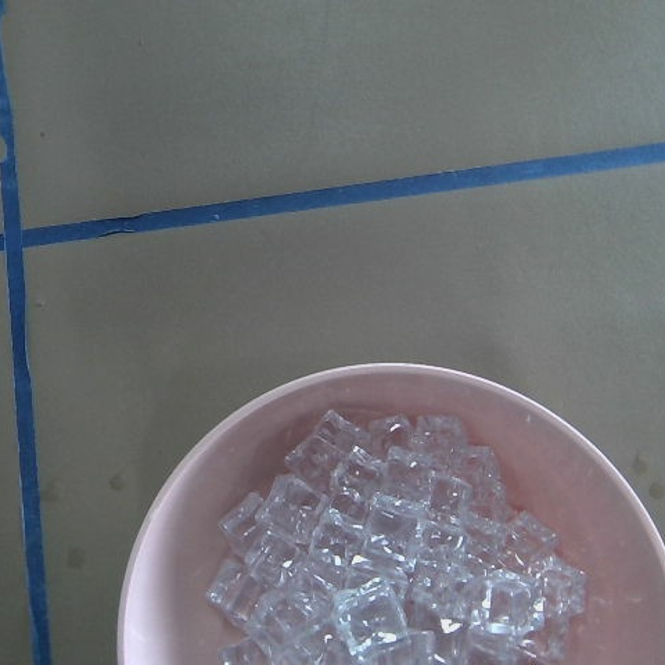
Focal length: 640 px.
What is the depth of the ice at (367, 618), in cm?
27.7
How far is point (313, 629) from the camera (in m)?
0.28
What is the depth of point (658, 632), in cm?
23.1
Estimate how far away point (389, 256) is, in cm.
34.1
